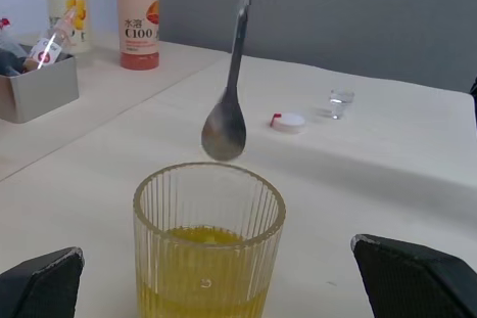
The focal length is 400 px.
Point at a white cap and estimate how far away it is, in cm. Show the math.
Position in the image: (289, 121)
Opposite edges: (272, 120), (304, 124)
Span in the image = √((304 - 272)² + (124 - 120)²) = 32 px
True span ≈ 3.8 cm
Distance from the camera = focal length · true span / span in the image = 400 · 3.8 / 32 = 47.5 cm
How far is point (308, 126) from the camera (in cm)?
47.7
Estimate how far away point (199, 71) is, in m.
0.638
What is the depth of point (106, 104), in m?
0.513
